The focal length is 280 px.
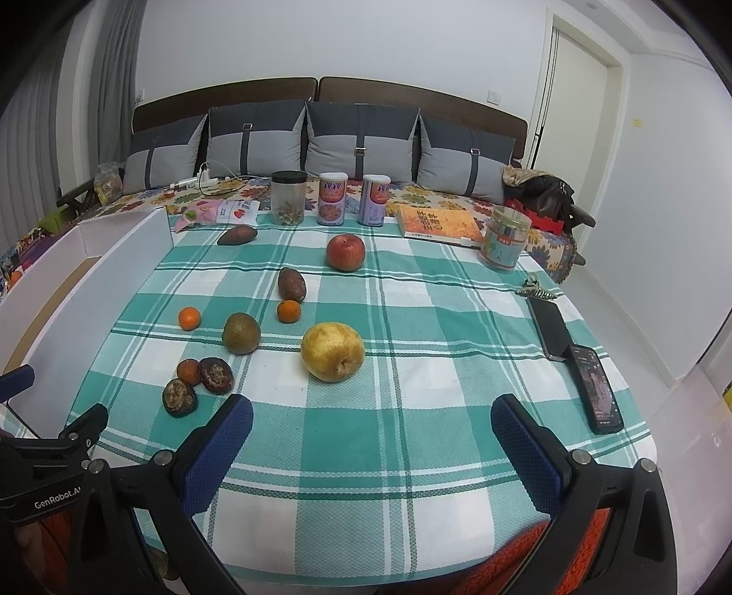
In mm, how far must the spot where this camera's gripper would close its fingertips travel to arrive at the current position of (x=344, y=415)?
164

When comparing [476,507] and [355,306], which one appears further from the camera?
[355,306]

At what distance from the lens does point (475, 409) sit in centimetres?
29.6

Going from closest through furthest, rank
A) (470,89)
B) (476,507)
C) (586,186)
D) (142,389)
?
(476,507) → (142,389) → (470,89) → (586,186)

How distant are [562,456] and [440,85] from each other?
1.828 m

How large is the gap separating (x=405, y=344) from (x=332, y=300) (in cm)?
12.9

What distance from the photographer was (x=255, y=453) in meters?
0.228

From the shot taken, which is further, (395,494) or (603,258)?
(603,258)

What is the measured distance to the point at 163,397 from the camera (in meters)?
0.230

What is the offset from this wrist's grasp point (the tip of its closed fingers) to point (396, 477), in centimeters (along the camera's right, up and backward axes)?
(2.3, -11.3, -9.9)

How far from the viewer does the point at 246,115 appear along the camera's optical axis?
1.074m

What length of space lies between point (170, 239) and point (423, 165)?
126.8cm

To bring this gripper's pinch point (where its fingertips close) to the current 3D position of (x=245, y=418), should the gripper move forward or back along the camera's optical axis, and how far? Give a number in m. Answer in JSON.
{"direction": "back", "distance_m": 0.029}

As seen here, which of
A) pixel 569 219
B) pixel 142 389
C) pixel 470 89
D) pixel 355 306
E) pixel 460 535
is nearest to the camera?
pixel 460 535

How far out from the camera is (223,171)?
1175 mm

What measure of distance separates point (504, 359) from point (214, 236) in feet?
2.024

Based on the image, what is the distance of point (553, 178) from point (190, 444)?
1629 mm

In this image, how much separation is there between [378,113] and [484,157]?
0.606 meters

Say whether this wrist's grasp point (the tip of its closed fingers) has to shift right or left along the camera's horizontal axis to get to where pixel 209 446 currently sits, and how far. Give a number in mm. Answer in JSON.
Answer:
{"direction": "left", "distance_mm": 52}

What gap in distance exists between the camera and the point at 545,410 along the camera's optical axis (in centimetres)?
29.7

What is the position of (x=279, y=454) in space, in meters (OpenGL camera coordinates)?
(-0.085, -0.131, -0.232)

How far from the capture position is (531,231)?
3.682 ft

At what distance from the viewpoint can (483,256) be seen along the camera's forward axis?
0.583 m

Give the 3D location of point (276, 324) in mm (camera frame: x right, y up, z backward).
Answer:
(-126, -13, -365)

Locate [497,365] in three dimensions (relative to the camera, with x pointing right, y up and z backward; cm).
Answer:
(17.3, -6.9, -35.2)

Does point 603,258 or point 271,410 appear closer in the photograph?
point 271,410

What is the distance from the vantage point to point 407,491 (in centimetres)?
21.9
